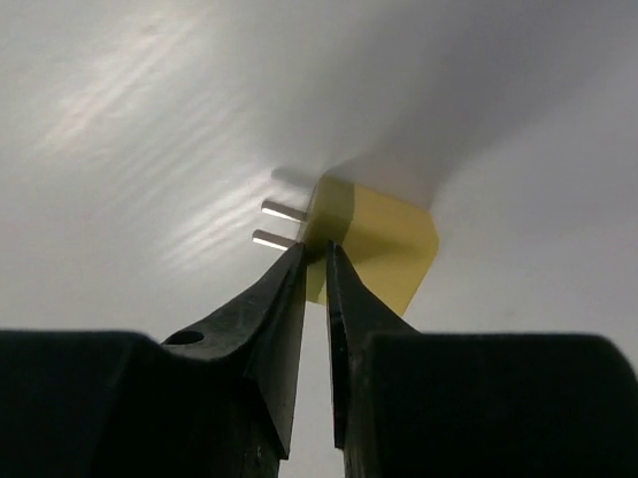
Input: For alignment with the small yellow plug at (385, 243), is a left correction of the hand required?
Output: No.
